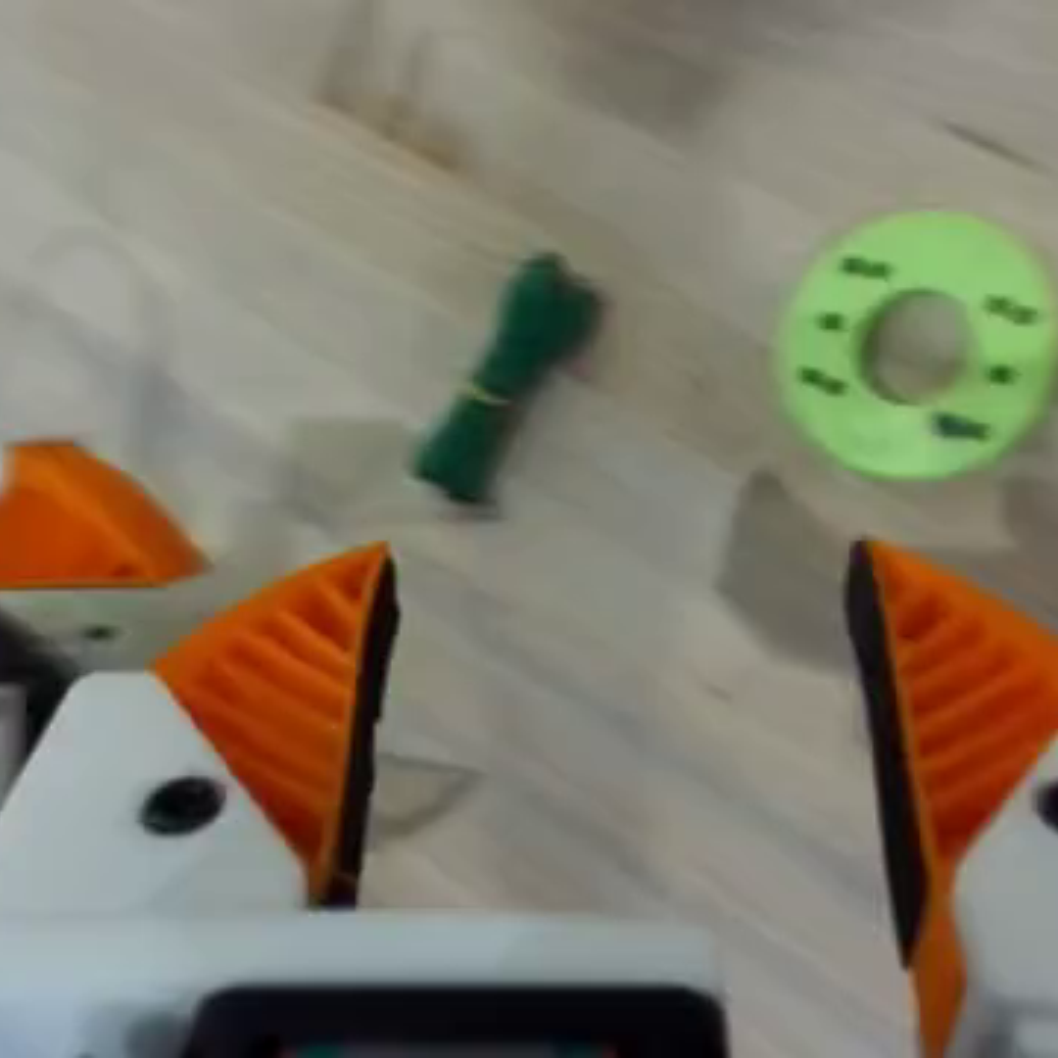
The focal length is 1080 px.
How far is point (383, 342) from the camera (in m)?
0.441
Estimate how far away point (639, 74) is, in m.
0.393
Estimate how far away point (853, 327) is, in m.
0.355
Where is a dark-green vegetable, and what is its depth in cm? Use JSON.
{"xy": [504, 374], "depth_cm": 39.8}
